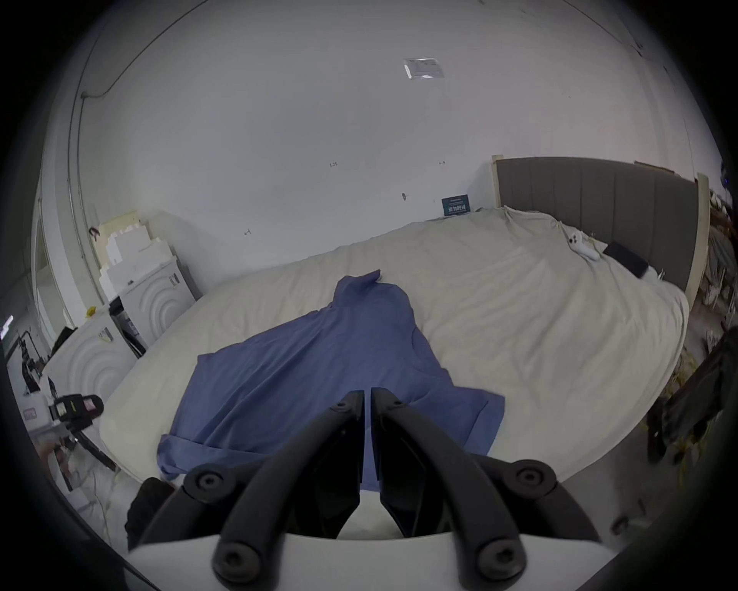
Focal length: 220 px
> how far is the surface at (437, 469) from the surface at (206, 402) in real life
0.539 m
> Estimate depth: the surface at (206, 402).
0.369 m
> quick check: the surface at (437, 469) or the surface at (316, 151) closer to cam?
the surface at (437, 469)
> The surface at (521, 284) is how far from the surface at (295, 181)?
1.199 m
